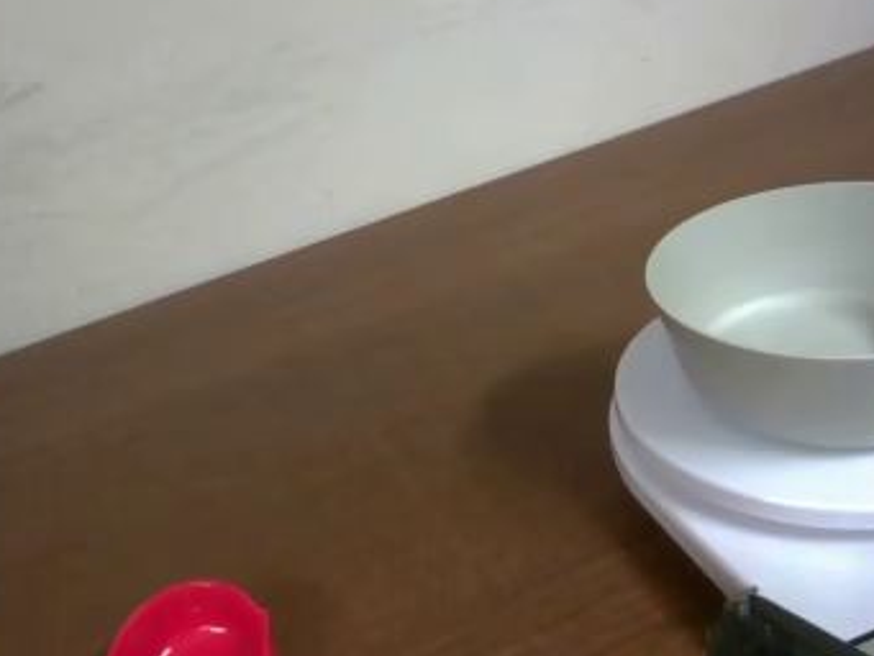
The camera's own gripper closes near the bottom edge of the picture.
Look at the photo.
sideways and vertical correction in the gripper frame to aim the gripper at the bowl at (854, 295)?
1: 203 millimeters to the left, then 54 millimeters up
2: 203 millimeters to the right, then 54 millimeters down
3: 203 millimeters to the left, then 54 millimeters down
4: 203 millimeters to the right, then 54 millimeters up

2

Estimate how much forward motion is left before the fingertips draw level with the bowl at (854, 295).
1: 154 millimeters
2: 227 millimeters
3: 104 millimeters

2

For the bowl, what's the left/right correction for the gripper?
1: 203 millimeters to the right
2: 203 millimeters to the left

1

